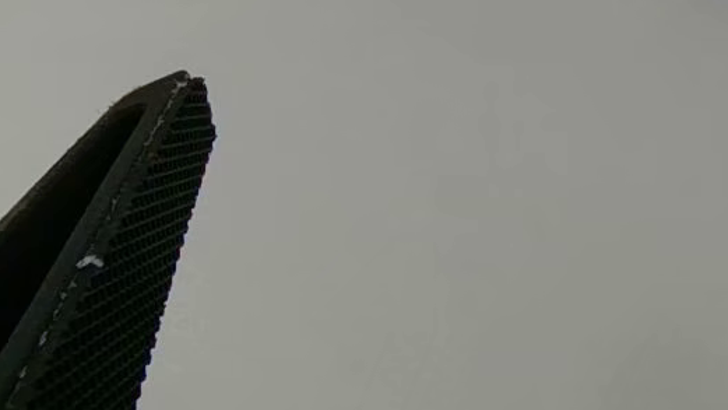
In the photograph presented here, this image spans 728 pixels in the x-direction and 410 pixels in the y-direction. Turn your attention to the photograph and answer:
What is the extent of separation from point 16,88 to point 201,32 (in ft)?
0.239

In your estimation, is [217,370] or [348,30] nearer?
[217,370]

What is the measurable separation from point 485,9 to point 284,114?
10.9 centimetres

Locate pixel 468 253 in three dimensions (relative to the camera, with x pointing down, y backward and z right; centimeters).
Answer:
(1.5, -28.8, 3.4)

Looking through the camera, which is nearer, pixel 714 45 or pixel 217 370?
pixel 217 370

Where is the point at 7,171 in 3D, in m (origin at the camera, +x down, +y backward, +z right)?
(-0.012, -0.322, -0.117)

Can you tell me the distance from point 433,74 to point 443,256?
97mm

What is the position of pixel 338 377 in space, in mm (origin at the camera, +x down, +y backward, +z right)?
(47, -257, -6)

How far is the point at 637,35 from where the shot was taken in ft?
1.231

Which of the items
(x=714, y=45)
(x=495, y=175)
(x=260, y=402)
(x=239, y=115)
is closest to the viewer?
(x=260, y=402)

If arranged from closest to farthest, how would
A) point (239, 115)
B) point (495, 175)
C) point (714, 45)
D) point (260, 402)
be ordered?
point (260, 402) < point (495, 175) < point (239, 115) < point (714, 45)

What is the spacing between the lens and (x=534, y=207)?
0.990ft

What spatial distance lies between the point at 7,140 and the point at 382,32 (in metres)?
0.147

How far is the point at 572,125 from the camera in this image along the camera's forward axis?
332 mm

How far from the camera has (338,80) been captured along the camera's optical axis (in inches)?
13.99

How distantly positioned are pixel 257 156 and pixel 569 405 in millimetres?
140

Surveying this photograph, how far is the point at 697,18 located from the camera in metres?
0.384

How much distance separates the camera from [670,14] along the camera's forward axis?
0.386 m

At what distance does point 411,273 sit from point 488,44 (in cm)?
13.0

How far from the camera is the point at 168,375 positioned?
26.0 centimetres

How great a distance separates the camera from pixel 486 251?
0.948 feet

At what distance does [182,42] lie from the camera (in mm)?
376
